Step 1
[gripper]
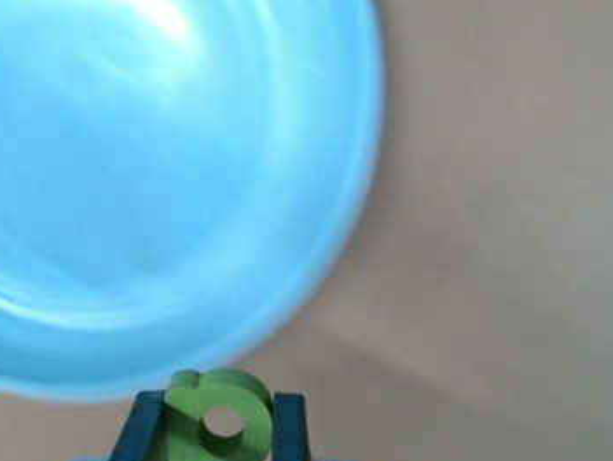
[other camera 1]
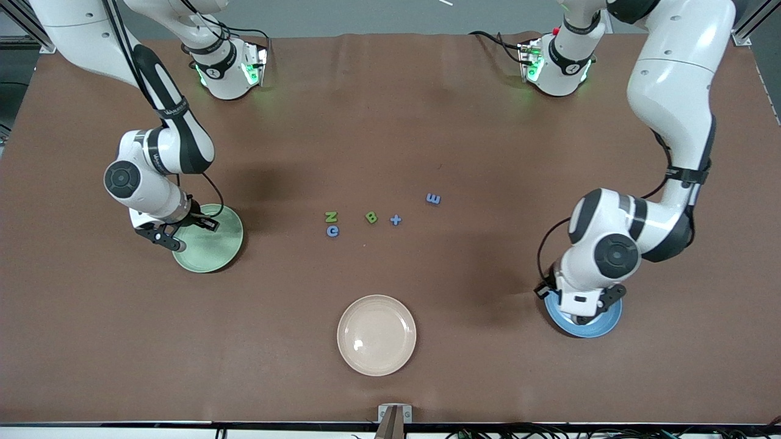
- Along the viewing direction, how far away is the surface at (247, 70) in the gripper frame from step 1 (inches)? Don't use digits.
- eight inches
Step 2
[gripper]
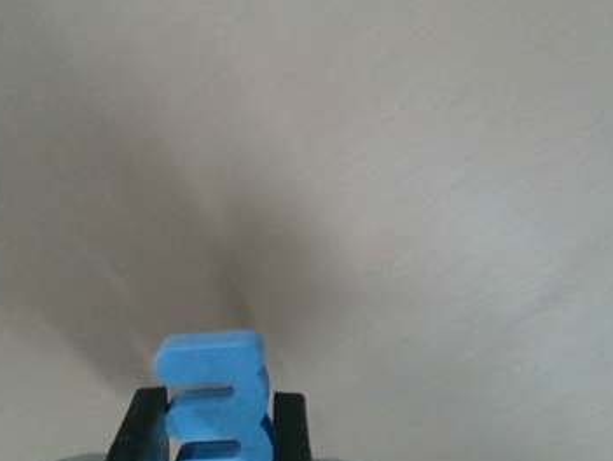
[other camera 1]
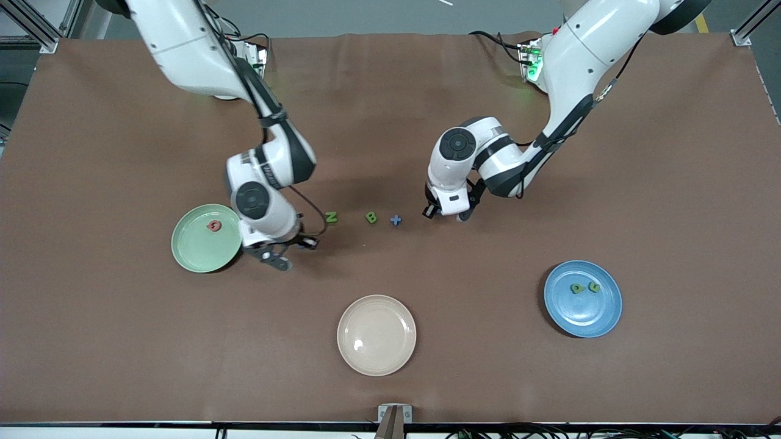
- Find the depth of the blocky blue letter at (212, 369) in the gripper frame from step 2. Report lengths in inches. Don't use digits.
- six inches
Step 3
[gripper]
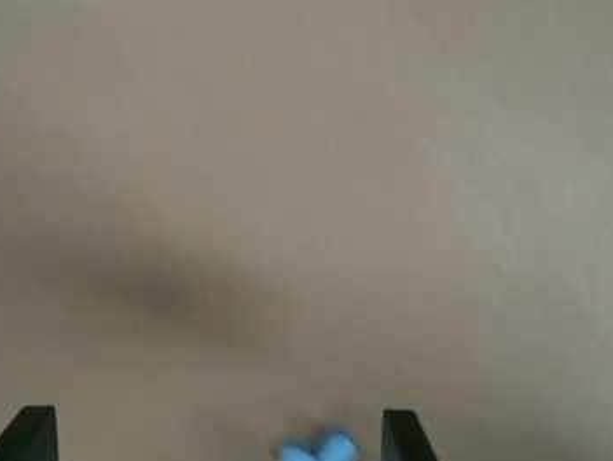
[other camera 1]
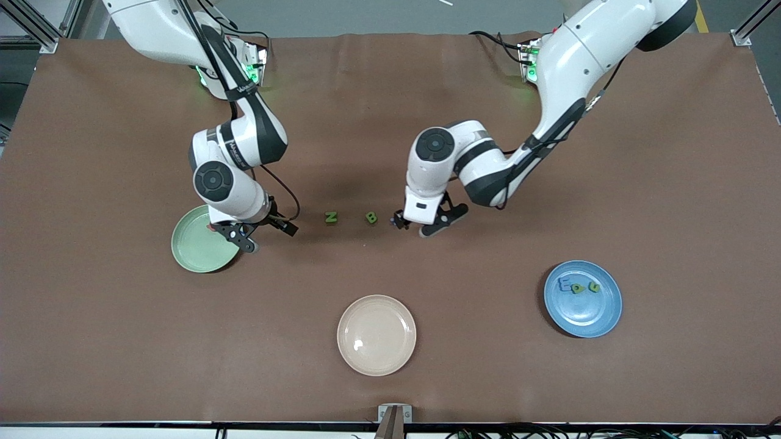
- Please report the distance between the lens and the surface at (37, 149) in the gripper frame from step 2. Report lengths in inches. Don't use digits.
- six inches
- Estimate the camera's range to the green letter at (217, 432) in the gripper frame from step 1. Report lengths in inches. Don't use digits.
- seven inches
